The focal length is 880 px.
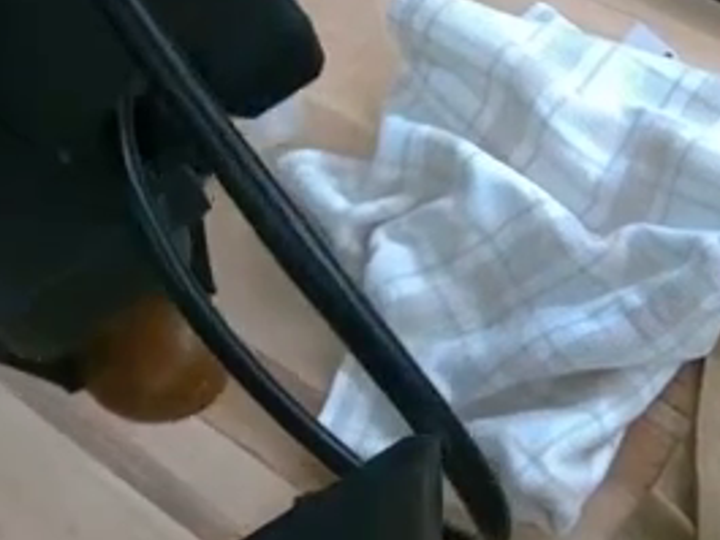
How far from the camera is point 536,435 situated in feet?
1.210

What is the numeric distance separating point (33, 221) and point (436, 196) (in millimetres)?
279

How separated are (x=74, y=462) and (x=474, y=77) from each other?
0.272 m

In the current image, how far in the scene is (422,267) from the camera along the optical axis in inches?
17.38

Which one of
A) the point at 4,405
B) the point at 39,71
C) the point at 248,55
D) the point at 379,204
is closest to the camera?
the point at 39,71

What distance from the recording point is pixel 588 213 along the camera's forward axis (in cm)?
41.2

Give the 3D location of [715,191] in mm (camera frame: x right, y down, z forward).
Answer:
(161, -37, 379)

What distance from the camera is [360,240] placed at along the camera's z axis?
452 millimetres

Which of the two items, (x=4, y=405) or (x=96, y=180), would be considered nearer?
(x=96, y=180)

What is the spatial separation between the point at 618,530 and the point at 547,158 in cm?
18.5

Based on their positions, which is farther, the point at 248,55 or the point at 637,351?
the point at 637,351

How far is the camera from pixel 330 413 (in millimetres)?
437

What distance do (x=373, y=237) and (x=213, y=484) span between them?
14.0cm

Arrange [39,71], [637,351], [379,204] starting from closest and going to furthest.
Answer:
[39,71] < [637,351] < [379,204]

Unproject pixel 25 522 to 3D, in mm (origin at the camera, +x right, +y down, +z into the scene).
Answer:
(-154, 121, 460)

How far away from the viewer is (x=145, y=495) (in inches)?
17.61

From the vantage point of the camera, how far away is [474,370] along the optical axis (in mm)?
414

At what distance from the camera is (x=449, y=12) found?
0.452 m

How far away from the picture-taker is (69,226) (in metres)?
0.187

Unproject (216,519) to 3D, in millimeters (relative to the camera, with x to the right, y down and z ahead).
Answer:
(-64, 117, 431)

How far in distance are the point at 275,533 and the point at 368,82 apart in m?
0.469

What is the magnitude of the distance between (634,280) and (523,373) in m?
0.066

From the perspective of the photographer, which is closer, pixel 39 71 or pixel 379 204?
pixel 39 71
